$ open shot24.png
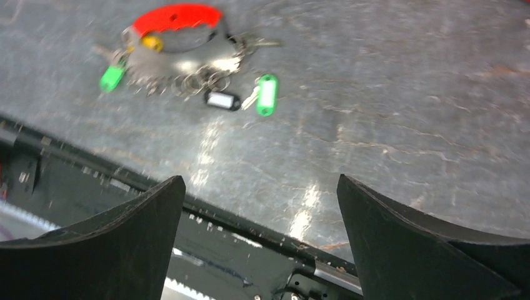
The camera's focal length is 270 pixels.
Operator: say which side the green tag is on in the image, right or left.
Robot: left
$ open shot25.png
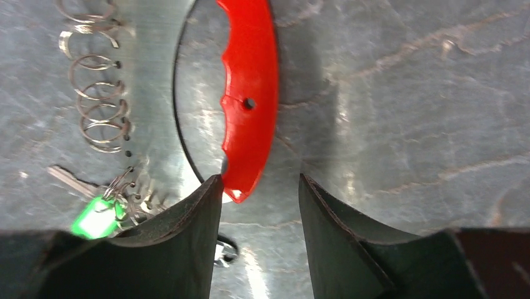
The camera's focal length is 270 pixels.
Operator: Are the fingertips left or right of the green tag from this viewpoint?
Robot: right
